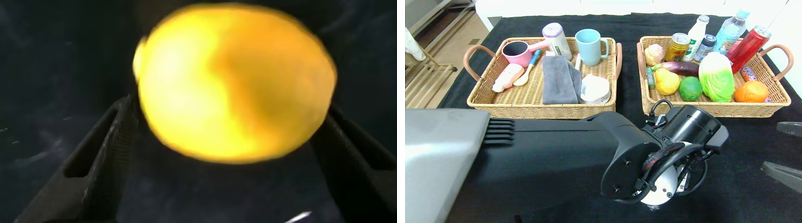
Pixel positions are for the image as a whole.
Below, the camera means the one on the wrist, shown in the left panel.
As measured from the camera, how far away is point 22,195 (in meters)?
0.120

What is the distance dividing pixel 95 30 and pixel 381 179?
119mm

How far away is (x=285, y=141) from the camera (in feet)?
0.254

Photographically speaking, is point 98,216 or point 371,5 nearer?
point 98,216

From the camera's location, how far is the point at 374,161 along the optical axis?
7.7 centimetres

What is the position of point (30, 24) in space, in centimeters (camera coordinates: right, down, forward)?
(-7.0, -3.6, 9.7)

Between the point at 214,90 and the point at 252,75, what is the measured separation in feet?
0.040

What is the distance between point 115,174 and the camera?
0.292 ft

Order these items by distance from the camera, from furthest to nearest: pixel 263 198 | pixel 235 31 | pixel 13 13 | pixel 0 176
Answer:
pixel 263 198
pixel 0 176
pixel 13 13
pixel 235 31

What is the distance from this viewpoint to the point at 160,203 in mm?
138

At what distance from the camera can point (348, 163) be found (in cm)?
8.1

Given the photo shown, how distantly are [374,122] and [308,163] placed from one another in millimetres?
50

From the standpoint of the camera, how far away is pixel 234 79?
6.9cm

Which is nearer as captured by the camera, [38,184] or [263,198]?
[38,184]

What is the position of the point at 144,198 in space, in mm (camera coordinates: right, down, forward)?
(-31, 50, 135)

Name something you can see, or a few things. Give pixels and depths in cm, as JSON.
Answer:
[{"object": "lemon", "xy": [234, 82], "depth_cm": 6.9}]

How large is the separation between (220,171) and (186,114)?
0.076 m

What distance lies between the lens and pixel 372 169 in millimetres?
73
